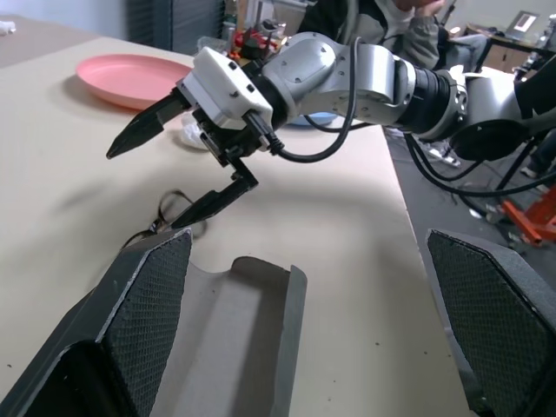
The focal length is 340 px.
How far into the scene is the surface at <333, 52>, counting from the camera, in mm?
289
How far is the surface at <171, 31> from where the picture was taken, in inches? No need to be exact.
41
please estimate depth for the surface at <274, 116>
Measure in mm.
285
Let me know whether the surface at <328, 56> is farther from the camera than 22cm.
Yes
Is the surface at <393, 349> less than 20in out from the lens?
Yes
